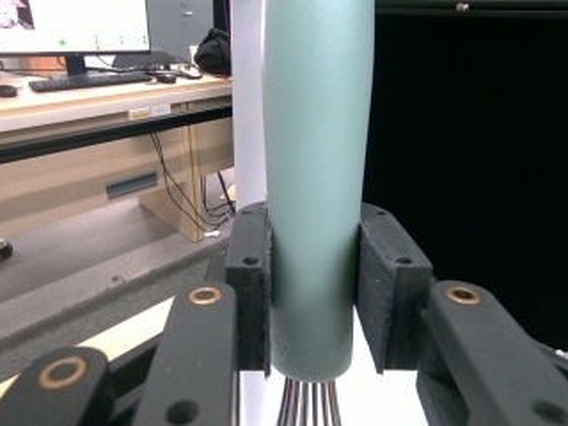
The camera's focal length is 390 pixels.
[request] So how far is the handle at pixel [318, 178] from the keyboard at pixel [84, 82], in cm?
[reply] 161.1 cm.
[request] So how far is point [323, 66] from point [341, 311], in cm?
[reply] 6.3 cm.
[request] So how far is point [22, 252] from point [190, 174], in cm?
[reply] 87.5 cm.
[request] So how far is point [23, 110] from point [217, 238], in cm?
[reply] 97.4 cm.
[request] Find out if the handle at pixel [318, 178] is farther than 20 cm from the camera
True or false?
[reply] False.
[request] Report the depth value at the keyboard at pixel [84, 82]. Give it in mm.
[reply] 1422 mm.
